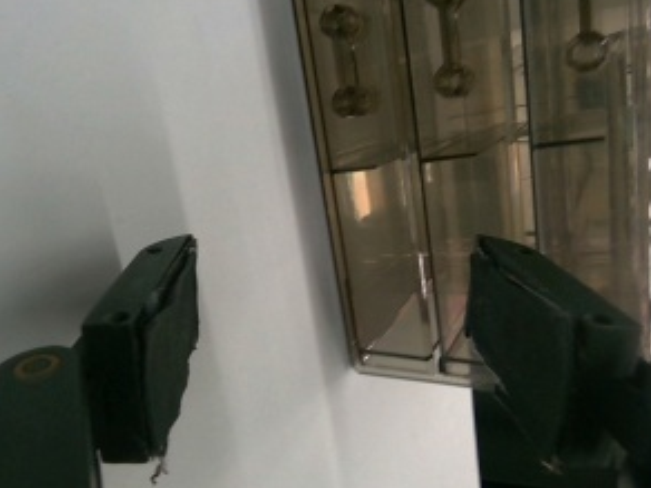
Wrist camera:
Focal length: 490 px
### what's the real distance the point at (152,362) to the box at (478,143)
approx. 12.0 cm

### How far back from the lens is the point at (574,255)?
approx. 14.8 cm

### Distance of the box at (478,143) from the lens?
approx. 15.2 cm

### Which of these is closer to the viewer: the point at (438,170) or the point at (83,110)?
the point at (83,110)

